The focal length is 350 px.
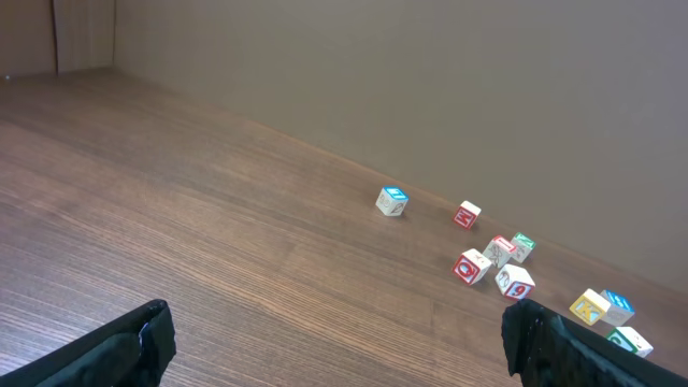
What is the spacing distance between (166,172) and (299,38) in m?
0.306

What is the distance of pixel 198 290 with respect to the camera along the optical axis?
291 mm

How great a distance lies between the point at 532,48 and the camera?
0.510m

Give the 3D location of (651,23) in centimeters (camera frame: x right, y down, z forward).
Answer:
(41.8, -23.4, 47.2)

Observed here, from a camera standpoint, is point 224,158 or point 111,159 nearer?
point 111,159

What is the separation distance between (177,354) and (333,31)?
1.615ft

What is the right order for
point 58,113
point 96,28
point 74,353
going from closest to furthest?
1. point 74,353
2. point 58,113
3. point 96,28

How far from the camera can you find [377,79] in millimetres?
570

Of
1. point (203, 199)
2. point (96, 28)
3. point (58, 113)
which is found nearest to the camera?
point (203, 199)

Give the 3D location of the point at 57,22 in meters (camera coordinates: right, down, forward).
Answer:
(-0.435, -0.261, 0.522)

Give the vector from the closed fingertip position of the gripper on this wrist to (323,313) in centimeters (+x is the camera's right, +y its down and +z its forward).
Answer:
(-2.0, 7.3, 22.0)

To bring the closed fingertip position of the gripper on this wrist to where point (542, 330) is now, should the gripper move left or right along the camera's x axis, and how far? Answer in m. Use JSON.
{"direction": "right", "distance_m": 0.047}

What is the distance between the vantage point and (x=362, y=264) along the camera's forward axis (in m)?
0.393

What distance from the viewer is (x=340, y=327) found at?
309 mm

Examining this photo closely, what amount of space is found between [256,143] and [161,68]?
0.249 metres

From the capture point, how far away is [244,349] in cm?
26.0

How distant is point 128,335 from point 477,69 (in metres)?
0.570

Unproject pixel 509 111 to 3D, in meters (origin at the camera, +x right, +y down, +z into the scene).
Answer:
(0.259, -0.133, 0.552)

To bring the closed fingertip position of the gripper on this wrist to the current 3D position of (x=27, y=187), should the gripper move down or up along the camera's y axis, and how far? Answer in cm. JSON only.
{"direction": "up", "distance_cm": 4.0}

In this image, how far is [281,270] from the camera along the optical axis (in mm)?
344

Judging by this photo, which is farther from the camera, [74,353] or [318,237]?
[318,237]

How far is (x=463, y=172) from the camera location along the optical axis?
607mm

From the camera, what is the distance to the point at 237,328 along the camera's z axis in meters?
0.274

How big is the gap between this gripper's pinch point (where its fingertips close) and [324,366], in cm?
20.3

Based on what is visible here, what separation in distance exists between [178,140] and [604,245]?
72.8 centimetres

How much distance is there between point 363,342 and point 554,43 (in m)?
0.494

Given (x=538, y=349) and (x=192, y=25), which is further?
(x=192, y=25)
